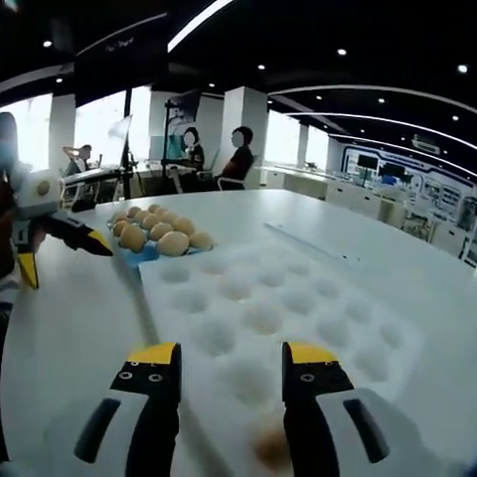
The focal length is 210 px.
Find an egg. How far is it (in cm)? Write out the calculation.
Pixel: (173, 243)
Edge pixels: (163, 254), (184, 233)
Size in the image = sqrt((184 - 163)**2 + (254 - 233)**2) = 30 px
Real size ~ 4.3 cm
Distance = focal length * real size / size in the image = 210 * 4.3 / 30 = 30.1 cm
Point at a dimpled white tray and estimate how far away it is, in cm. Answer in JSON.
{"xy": [231, 302], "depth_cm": 21.2}
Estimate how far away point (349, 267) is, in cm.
36.2
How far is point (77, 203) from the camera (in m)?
0.590
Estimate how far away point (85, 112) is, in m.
3.029
